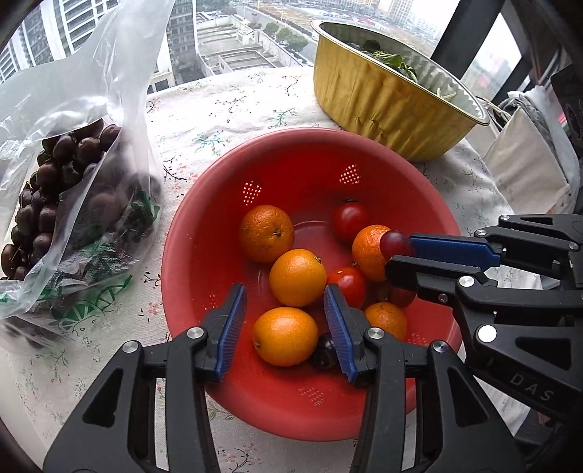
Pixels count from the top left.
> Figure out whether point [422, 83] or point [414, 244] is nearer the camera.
The closer one is point [414, 244].
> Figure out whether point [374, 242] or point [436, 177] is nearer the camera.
The closer one is point [374, 242].
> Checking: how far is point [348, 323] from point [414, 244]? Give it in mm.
67 millimetres
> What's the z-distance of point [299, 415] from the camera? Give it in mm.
That's 84 millimetres.
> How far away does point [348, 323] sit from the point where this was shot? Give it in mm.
Maybe 86 millimetres.
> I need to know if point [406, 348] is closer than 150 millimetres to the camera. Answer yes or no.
Yes
